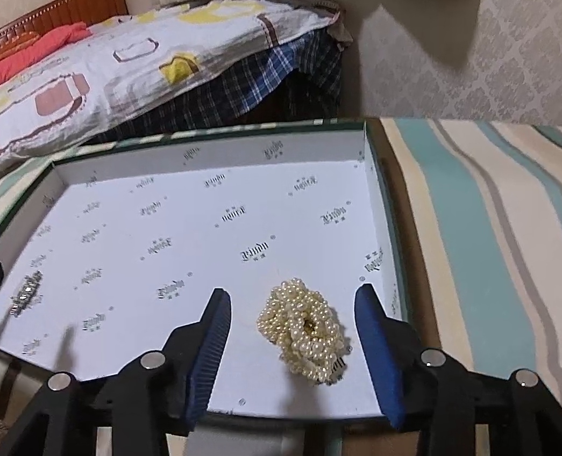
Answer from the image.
> what's the real distance the spot at pixel 481,59 to the spot at pixel 483,0
No need to be exact. Reply in plain English.
As the crow flies, the spot at pixel 481,59 to the spot at pixel 483,0 is 14 cm.
> Compute the depth of the spot at pixel 148,74 in camera coordinates. No need to be exact. Reply in plain English.
From the viewpoint of this photo, the spot at pixel 148,74 is 60 cm away.
> Work out how far the spot at pixel 481,59 is from the camera's viewpoint. No need to be exact. Reply in plain English.
The spot at pixel 481,59 lies at roughly 55 cm from the camera.
